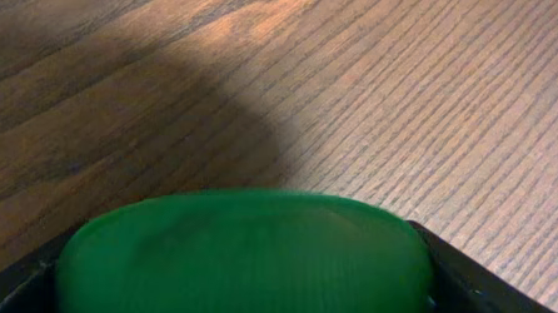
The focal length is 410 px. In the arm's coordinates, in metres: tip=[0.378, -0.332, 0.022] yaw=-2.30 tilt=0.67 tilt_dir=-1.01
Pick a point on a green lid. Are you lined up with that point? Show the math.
Green lid: pixel (223, 257)
Spot straight below the gripper: (237, 244)
Error right in the image ≈ -0.008 m
Error up in the image ≈ 0.003 m
Image right, in the arm's axes = (cos(yaw), sin(yaw)) = (cos(-2.30), sin(-2.30)) = (-0.666, -0.746)
Image up, in the arm's axes = (-sin(yaw), cos(yaw)) = (0.746, -0.666)
Move = error right × image right + error up × image up = -0.008 × (-0.666, -0.746) + 0.003 × (0.746, -0.666) = (0.008, 0.004) m
Target = tip + move = (0.378, -0.332) + (0.008, 0.004) = (0.386, -0.328) m
Length of the move = √(0.008² + 0.004²) = 0.009 m
Lined up (within 0.02 m)? 0.009 < 0.02, so yes
